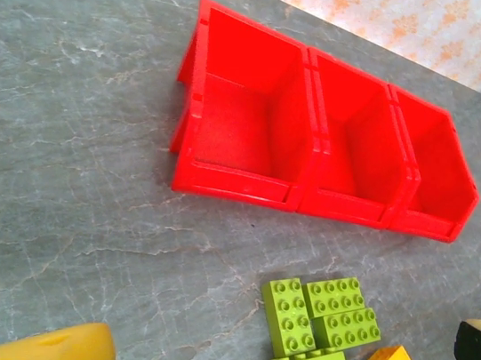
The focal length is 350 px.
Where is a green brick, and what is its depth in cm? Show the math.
Position in the image: (322, 320)
Edge pixels: (343, 313), (350, 348)
Apparent size = √((350 - 343)² + (348 - 313)²) = 36 px
Actual size ≈ 3.1 cm
Distance from the camera = focal length × actual size / apparent size = 350 × 3.1 / 36 = 30.1 cm
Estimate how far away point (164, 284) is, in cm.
27.9
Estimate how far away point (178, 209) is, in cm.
31.1
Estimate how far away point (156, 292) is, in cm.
27.3
